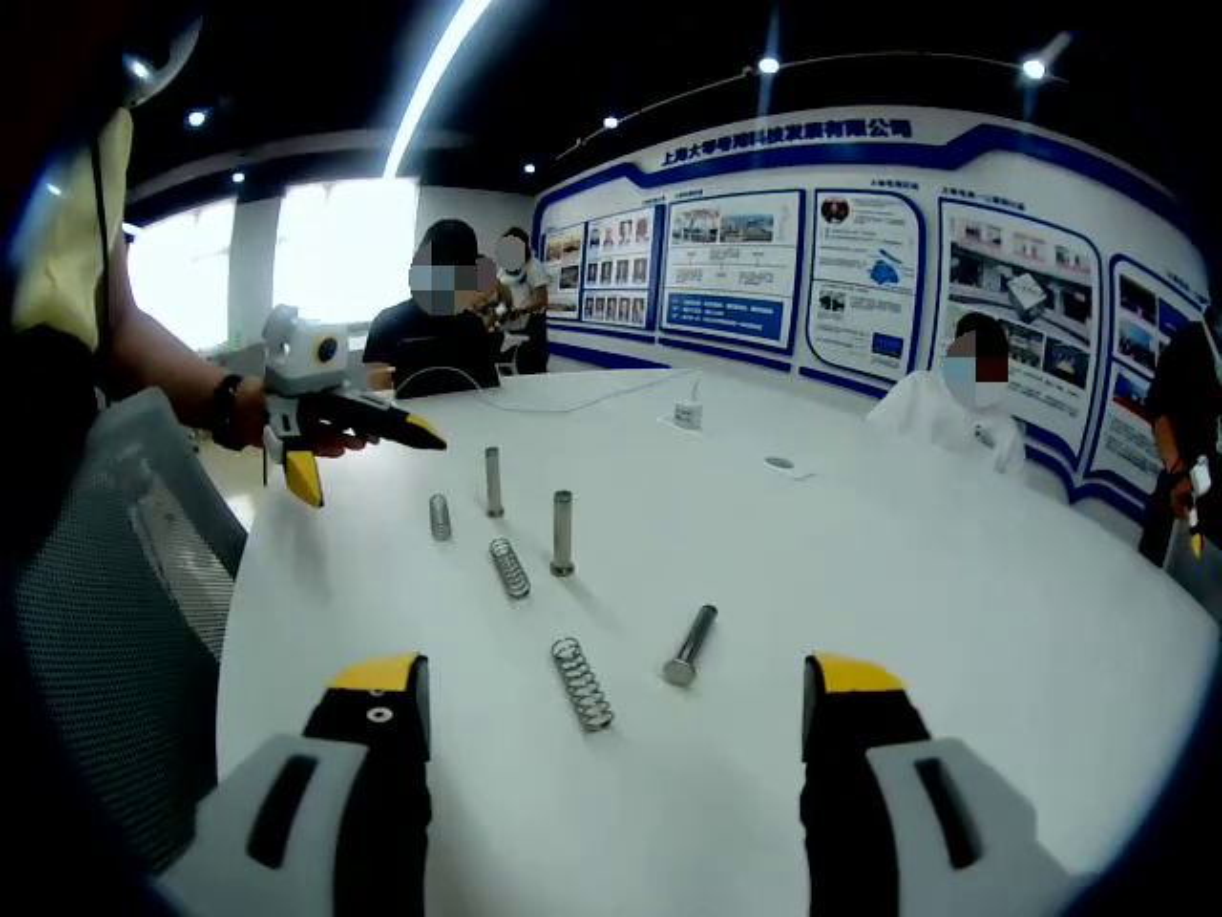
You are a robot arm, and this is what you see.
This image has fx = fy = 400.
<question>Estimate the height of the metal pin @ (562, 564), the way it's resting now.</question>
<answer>5.7cm.</answer>
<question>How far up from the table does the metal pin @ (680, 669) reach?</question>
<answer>1.6cm.</answer>
